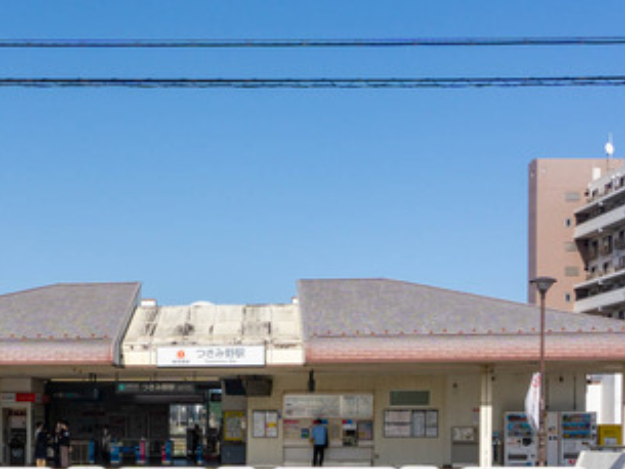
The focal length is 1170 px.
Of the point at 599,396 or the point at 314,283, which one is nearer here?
the point at 314,283

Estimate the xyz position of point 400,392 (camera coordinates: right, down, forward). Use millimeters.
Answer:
(2826, 5083, 37760)

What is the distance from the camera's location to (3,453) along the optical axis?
1540 inches

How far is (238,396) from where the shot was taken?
38060 millimetres

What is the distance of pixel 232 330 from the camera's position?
124ft

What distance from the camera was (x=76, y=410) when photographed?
135 ft

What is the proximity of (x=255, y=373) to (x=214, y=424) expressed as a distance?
17.2 feet

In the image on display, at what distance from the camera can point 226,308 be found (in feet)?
135

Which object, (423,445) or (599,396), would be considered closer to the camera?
(423,445)

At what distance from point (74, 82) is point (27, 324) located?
1957 cm

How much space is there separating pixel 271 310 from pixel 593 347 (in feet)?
39.4

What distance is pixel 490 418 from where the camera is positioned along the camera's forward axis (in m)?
35.2

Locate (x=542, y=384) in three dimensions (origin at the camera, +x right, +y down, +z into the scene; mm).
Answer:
(5795, 3794, 29909)

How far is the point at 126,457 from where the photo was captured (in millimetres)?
40959

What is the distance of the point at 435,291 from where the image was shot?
39.5 metres

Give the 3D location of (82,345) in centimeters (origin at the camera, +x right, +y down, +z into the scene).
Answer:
(-663, 320, 3349)

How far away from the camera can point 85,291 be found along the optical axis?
134 ft

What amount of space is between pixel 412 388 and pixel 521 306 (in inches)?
170

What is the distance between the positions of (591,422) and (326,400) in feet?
27.1

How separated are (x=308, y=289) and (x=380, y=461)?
6573 mm
